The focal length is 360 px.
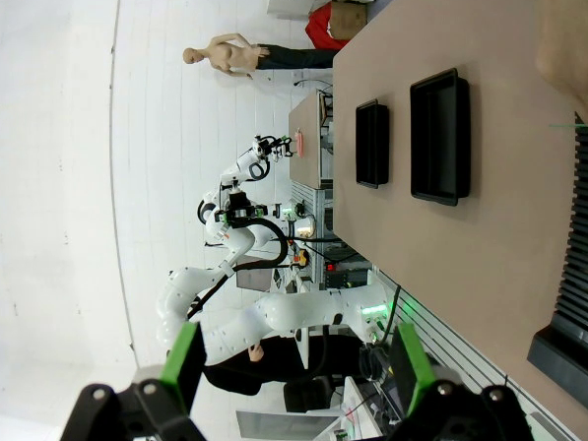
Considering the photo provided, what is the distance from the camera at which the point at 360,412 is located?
3.822 ft

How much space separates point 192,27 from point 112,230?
2.301m

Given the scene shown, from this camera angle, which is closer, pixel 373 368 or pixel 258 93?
pixel 373 368

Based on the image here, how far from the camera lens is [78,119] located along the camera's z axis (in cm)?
307.4

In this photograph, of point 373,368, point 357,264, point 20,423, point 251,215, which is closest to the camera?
point 251,215

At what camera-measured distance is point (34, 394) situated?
10.906 feet

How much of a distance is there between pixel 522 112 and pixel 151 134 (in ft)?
11.545

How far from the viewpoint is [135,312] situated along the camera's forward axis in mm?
3604

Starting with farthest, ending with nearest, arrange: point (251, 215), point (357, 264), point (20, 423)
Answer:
point (20, 423)
point (357, 264)
point (251, 215)

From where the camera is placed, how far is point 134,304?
3586 millimetres

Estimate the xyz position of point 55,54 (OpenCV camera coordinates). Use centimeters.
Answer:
(-256.6, -181.5, 288.0)

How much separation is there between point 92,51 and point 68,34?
1.343 feet

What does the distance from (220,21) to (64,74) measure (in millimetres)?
1764

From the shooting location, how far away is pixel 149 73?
125.32 inches

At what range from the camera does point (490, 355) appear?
0.391 m

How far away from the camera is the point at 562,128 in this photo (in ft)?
0.898

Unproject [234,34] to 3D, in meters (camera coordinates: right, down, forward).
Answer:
(-0.546, -1.728, 2.932)

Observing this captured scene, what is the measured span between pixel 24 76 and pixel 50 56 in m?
0.391

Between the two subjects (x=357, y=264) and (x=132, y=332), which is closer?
(x=357, y=264)

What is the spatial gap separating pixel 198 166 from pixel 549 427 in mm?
3525

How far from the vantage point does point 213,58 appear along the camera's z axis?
3047mm

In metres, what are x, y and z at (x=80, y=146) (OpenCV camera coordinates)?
(-2.211, -0.785, 3.131)

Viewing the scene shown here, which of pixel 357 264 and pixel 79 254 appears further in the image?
pixel 79 254
